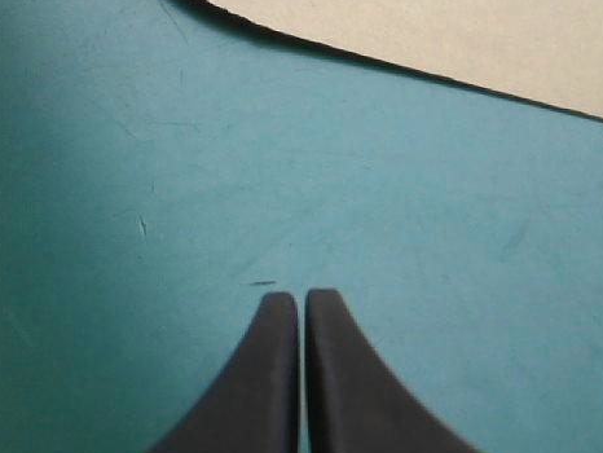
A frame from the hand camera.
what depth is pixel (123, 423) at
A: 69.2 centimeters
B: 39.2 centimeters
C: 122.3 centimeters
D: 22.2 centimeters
D: 22.2 centimeters
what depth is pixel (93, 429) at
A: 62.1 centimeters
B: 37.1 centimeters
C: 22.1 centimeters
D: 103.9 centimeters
C: 22.1 centimeters
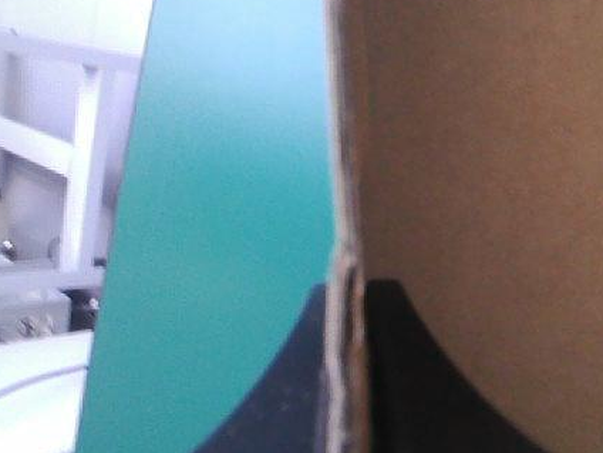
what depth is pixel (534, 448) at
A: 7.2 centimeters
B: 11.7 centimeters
A: 7.2 centimeters
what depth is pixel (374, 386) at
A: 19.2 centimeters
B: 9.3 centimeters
B: 9.3 centimeters
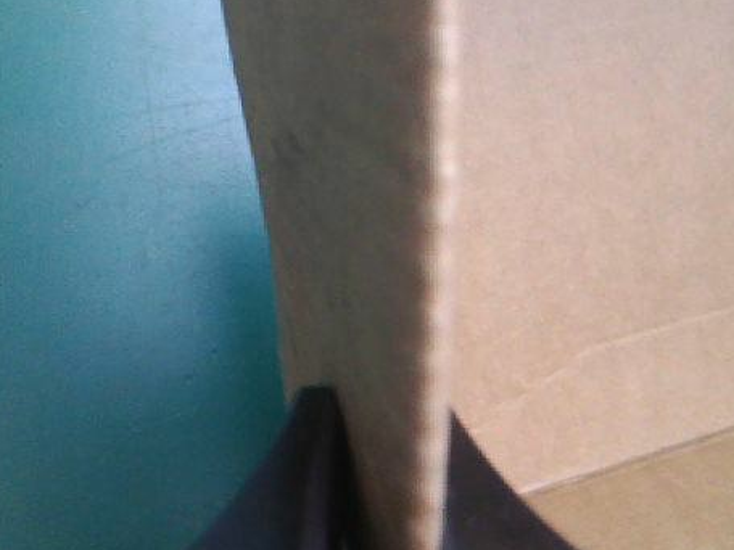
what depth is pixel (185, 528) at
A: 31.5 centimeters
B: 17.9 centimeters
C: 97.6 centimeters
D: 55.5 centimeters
A: 31.5 centimeters
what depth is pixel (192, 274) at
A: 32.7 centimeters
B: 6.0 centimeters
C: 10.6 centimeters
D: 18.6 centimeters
A: 32.7 centimeters
